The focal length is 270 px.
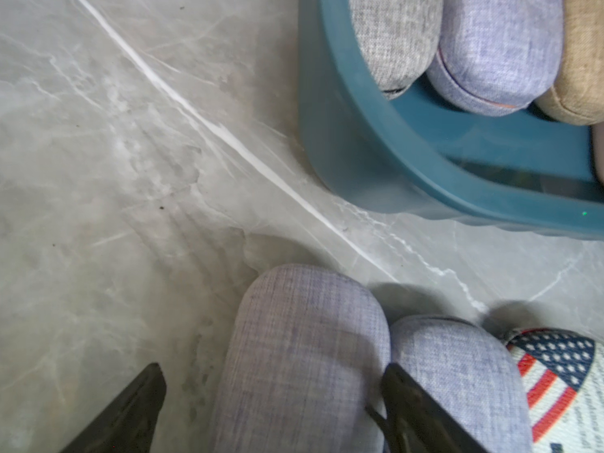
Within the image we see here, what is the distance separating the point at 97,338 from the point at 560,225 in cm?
15.4

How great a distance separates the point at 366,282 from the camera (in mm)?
139

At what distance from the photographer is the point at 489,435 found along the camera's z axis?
0.347ft

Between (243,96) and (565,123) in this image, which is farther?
(565,123)

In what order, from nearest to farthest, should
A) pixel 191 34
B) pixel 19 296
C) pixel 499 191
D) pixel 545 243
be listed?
pixel 499 191 → pixel 19 296 → pixel 191 34 → pixel 545 243

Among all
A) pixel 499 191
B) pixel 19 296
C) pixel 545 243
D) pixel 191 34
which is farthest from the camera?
pixel 545 243

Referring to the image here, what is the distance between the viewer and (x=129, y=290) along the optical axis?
10.6 cm

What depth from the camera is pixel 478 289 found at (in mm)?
158

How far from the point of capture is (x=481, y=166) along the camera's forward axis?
165 mm

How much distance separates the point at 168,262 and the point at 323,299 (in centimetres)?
6.7

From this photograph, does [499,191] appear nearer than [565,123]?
Yes

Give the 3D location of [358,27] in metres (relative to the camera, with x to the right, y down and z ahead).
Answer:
(0.022, -0.076, 0.115)

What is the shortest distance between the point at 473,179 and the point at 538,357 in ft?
0.362

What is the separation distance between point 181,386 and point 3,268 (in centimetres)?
8.2

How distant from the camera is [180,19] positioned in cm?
12.8

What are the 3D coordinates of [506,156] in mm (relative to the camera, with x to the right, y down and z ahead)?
(116, -37, 171)

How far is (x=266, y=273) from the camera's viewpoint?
0.104 metres

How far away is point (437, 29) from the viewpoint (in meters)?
0.127

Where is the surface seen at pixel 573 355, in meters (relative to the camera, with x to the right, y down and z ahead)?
(0.117, 0.053, 0.134)

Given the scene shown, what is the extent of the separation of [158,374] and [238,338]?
2.9 centimetres

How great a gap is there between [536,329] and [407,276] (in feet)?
0.202

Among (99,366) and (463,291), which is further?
(463,291)

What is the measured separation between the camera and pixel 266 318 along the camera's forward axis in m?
0.094
